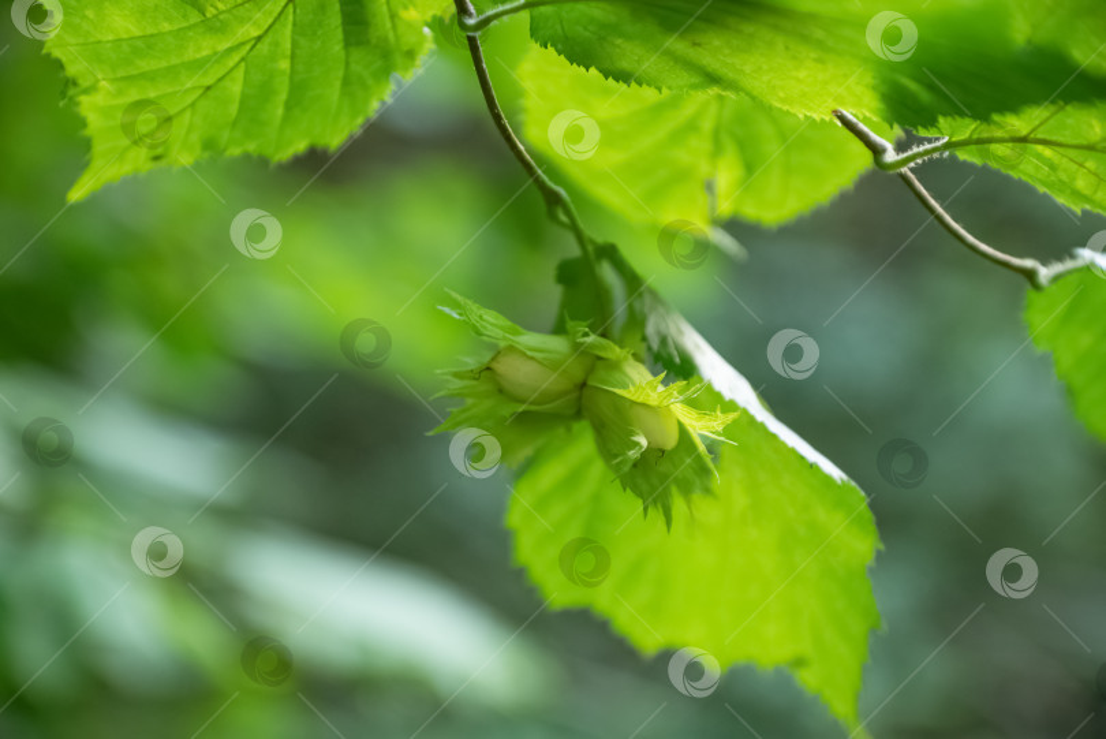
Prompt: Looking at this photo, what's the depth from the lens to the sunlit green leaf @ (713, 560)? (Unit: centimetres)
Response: 27.8

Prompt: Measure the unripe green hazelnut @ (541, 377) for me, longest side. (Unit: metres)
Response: 0.016

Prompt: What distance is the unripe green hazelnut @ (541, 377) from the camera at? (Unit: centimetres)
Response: 24.6

